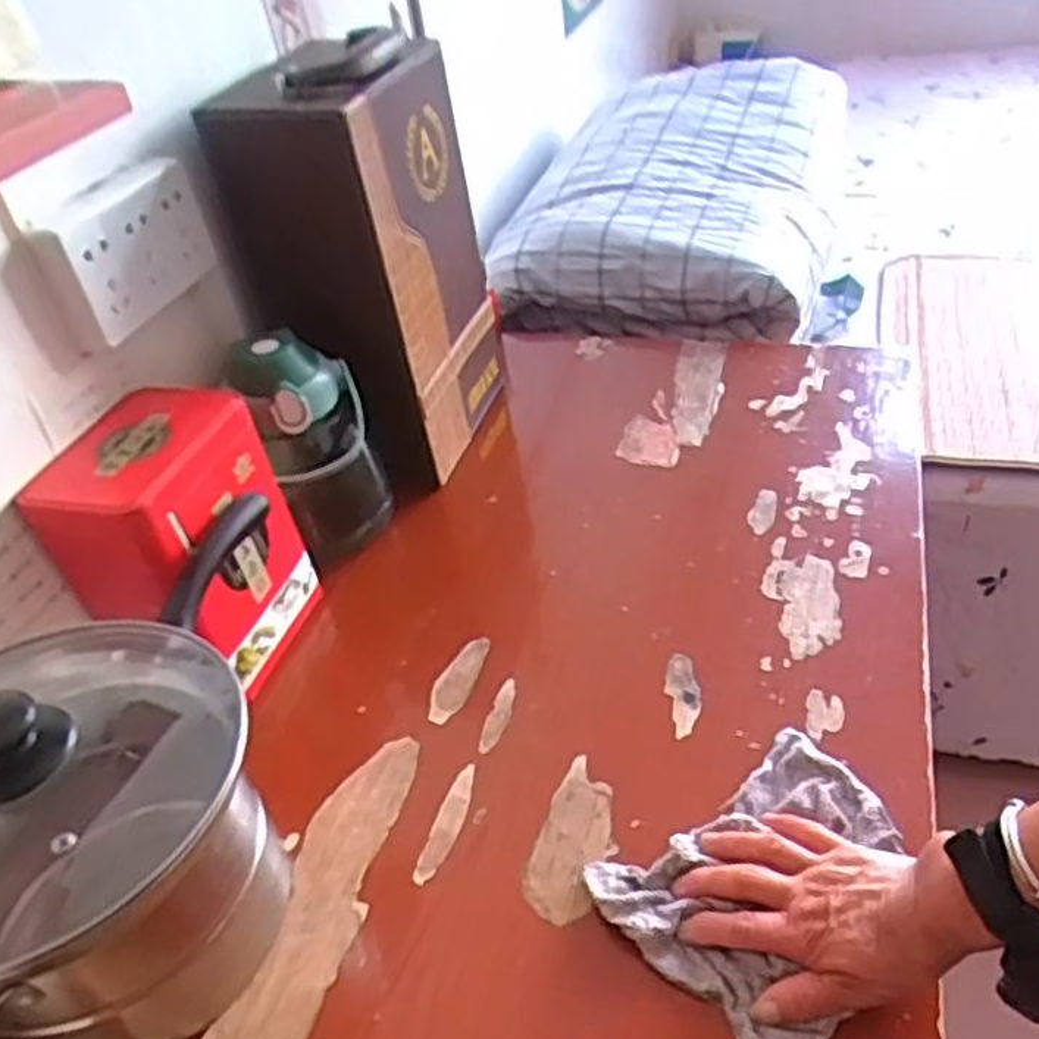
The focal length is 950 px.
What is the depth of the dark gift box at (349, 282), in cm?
86.4
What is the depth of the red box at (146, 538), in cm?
69.9
